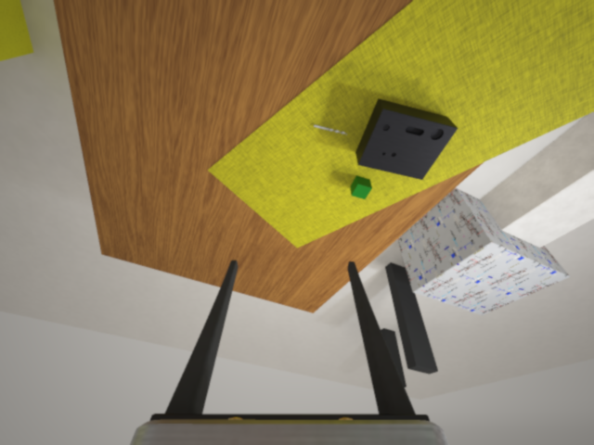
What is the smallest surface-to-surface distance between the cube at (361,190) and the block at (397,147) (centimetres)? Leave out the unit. 4.6
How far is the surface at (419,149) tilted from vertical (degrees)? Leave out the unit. 90
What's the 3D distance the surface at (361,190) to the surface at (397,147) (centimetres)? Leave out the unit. 10.7
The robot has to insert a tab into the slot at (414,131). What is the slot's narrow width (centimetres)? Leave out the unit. 1.0
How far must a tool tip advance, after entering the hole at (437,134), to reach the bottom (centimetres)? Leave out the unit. 0.5
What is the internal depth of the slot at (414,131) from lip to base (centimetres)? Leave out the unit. 0.8
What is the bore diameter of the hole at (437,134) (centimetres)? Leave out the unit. 1.8
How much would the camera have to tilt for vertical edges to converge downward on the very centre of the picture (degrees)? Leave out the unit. 44
